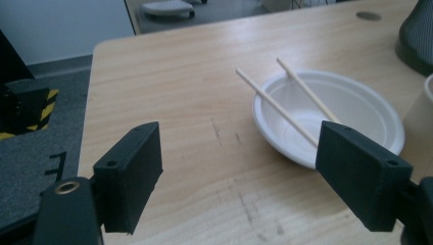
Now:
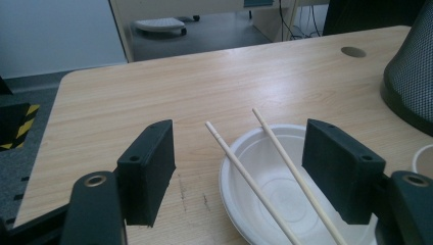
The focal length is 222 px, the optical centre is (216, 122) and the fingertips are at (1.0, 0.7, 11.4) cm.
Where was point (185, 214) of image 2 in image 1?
[221, 148]
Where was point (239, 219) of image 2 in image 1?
[277, 141]
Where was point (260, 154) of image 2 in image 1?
[286, 97]
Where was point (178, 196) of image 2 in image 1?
[213, 135]
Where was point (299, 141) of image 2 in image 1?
[322, 85]
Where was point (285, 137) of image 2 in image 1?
[309, 82]
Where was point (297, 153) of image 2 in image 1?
[323, 95]
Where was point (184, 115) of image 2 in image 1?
[211, 73]
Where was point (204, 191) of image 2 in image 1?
[236, 130]
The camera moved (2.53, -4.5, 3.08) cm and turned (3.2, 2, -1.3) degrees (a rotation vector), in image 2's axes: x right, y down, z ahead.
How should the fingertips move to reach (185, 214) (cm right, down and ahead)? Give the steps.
Same point in image 1: (221, 148)
Lens distortion: small
Without the rotation = (221, 148) rotated by (-3.2, -2, 1.3) degrees = (213, 161)
Parallax in y = 161 - 214 = -53 px
Pixels from centre = 161 - 122 = 39 px
Depth = (focal length · move down - pixels from centre · move ahead) / parallax = (222 · (-4.5) - 39 · 3.08) / (-53) = (-999 - 120.12) / (-53) = -1119.12 / (-53) = 21.1 cm
Right of the camera = (x - centre x) · depth / focal length = (185 - 216) · 21.1 / 222 = -2.9 cm
Down from the camera = (y - centre y) · depth / focal length = (214 - 122) · 21.1 / 222 = 8.7 cm
Offset = (right, down, depth) - fingertips = (-2.9, 8.7, 21.1) - (1.0, 0.7, 11.4) = (-3.9, 8.0, 9.7) cm
Between the fingers? no
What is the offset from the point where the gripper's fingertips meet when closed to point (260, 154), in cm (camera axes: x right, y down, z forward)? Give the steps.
Same point in image 1: (286, 97)
Lens distortion: small
Without the rotation = (286, 97) rotated by (-3.2, -2, 1.3) degrees = (278, 111)
Parallax in y = 111 - 154 = -43 px
Pixels from centre = 111 - 122 = -11 px
Depth = (focal length · move down - pixels from centre · move ahead) / parallax = (222 · (-4.5) - (-11) · 3.08) / (-43) = (-999 - (-33.88)) / (-43) = -965.12 / (-43) = 22.4 cm
Right of the camera = (x - centre x) · depth / focal length = (260 - 216) · 22.4 / 222 = 4.4 cm
Down from the camera = (y - centre y) · depth / focal length = (154 - 122) · 22.4 / 222 = 3.2 cm
Offset = (right, down, depth) - fingertips = (4.4, 3.2, 22.4) - (1.0, 0.7, 11.4) = (3.4, 2.5, 11.0) cm
Between the fingers? no
